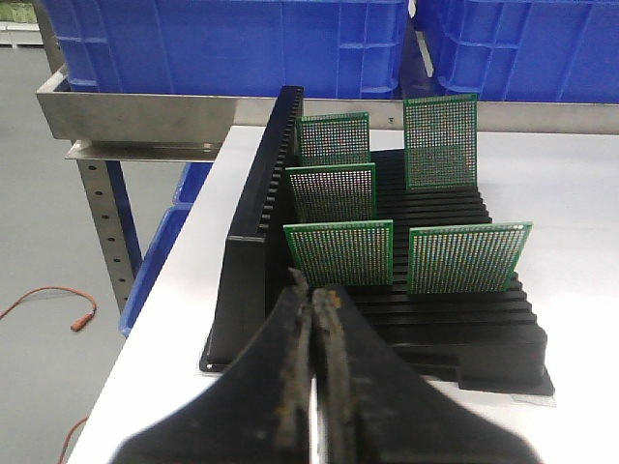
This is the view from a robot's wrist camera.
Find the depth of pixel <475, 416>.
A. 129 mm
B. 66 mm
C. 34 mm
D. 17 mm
B. 66 mm

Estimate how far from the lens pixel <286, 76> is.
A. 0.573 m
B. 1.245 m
A. 0.573 m

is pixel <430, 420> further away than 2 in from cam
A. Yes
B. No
A. Yes

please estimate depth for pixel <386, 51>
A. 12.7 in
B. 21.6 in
B. 21.6 in

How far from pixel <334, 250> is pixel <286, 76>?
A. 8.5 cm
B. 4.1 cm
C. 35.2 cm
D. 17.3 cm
C. 35.2 cm

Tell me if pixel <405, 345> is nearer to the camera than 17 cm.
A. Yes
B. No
B. No

